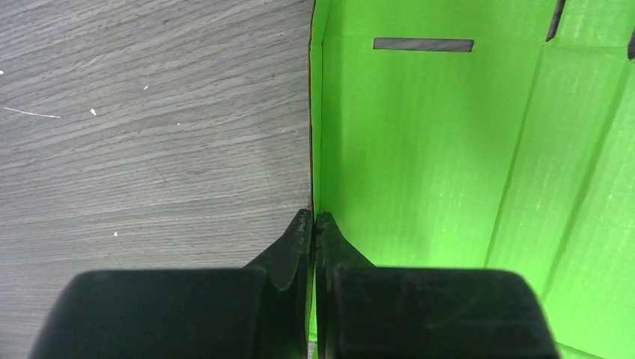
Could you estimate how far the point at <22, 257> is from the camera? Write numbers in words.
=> twenty-two centimetres
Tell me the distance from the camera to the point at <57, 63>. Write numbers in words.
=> sixteen centimetres
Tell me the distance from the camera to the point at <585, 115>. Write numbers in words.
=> eleven centimetres
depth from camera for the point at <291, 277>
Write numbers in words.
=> seven centimetres
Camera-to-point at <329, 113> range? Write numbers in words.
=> thirteen centimetres
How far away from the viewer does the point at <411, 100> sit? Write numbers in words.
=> twelve centimetres
